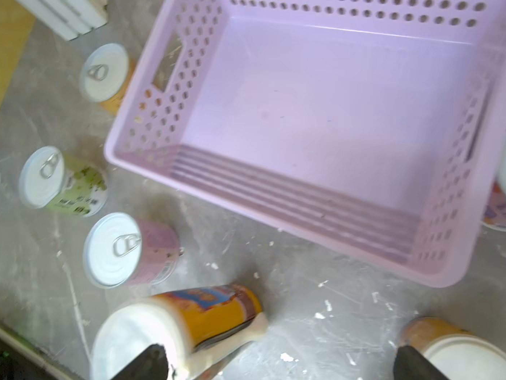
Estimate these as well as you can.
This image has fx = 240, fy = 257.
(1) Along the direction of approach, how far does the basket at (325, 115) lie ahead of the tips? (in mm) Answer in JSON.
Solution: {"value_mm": 250}
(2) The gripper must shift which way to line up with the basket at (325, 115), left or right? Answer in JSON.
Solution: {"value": "right"}
